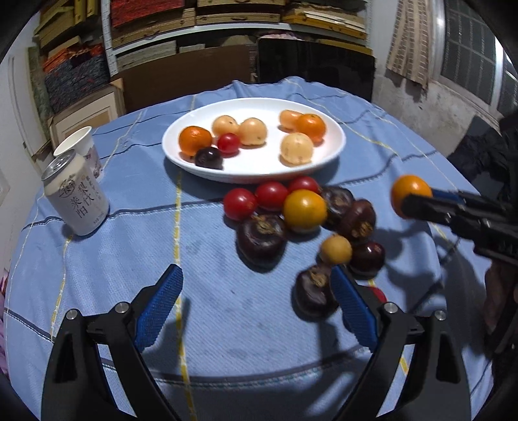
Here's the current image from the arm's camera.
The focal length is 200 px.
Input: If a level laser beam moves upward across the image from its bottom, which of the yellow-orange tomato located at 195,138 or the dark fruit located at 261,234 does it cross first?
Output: the dark fruit
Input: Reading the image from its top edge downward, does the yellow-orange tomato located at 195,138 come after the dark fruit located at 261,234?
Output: no
